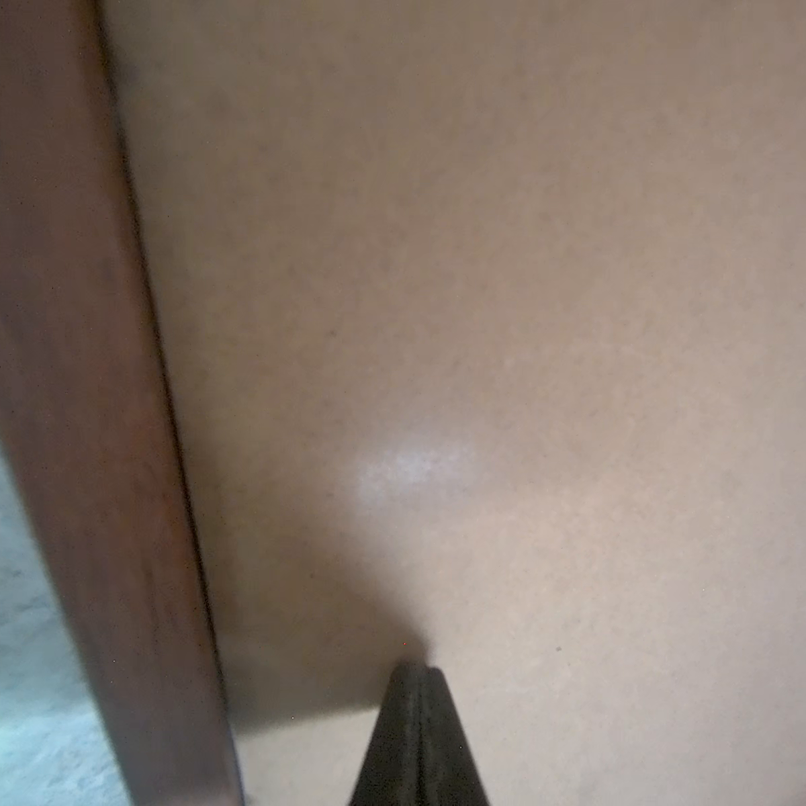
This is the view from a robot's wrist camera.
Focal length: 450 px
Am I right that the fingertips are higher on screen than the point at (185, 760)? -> Yes.
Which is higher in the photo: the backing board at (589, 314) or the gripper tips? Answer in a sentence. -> The backing board at (589, 314) is higher in the photo.
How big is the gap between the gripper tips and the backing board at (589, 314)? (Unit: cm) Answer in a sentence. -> The distance from the fingertips to the backing board at (589, 314) is 7.7 centimetres.
